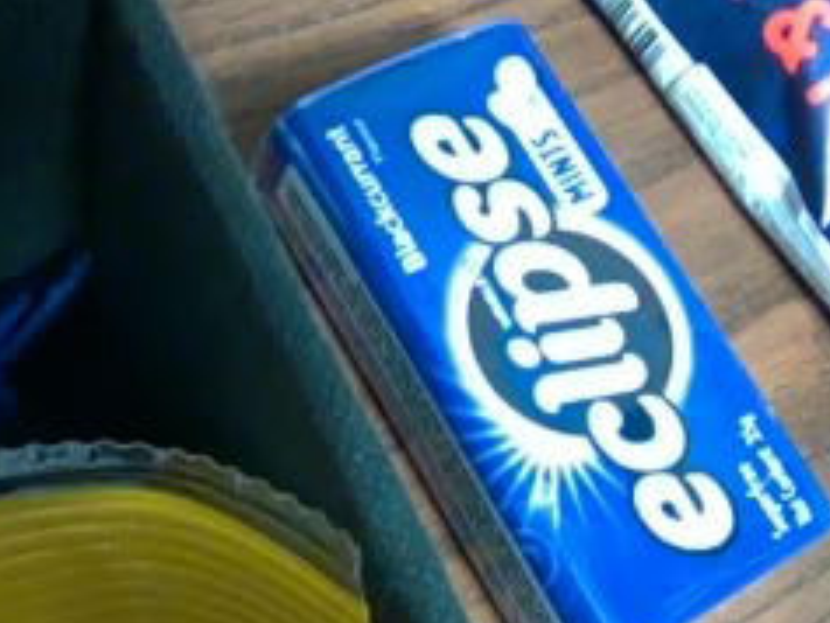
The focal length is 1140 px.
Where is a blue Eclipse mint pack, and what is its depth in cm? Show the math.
Location: (628, 488)
Opposite edges: (358, 74), (702, 614)
Span in the image = sqrt((702 - 358)^2 + (614 - 74)^2) = 640 px
Physical span ≈ 7.7 cm
Depth = focal length * physical span / span in the image = 1140 * 7.7 / 640 = 13.7 cm
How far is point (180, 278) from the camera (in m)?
0.083
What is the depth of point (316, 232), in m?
0.141
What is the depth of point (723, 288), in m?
0.170
